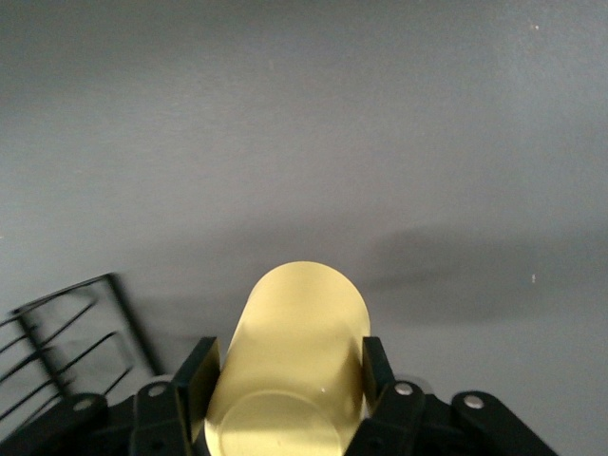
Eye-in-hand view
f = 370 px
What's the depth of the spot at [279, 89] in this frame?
The distance between the lens and the spot at [279, 89] is 274 mm.
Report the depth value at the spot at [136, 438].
The spot at [136, 438] appears at a camera distance of 86 mm.
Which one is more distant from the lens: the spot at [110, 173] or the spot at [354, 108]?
Looking at the spot at [110, 173] and the spot at [354, 108], the one further back is the spot at [110, 173].
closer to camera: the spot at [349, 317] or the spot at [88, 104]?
Between the spot at [349, 317] and the spot at [88, 104], the one more in the foreground is the spot at [349, 317].
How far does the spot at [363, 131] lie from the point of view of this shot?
The camera's distance to the spot at [363, 131] comes out to 271 mm.
